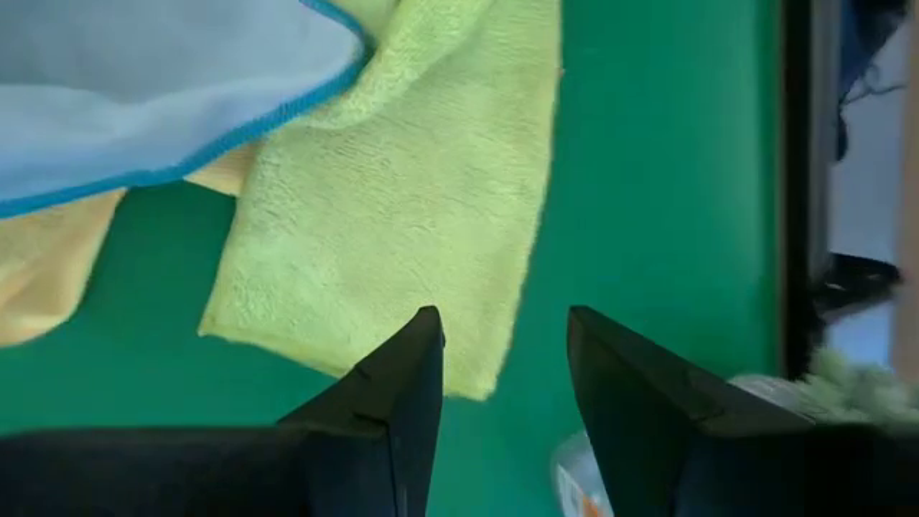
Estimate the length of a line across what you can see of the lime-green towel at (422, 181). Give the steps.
Actual span ~ 13.0 cm
Edge pixels: (266, 144), (539, 209)
Apparent span = sqrt((539 - 266)**2 + (209 - 144)**2) = 281 px
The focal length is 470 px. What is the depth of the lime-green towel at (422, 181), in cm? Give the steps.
Depth = focal length * actual span / apparent span = 470 * 13.0 / 281 = 21.7 cm
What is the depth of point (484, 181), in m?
0.22
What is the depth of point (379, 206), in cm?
20.6
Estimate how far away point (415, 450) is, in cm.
7.4
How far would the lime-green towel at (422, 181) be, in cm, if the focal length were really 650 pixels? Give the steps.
Depth = focal length * actual span / apparent span = 650 * 13.0 / 281 = 30.1 cm
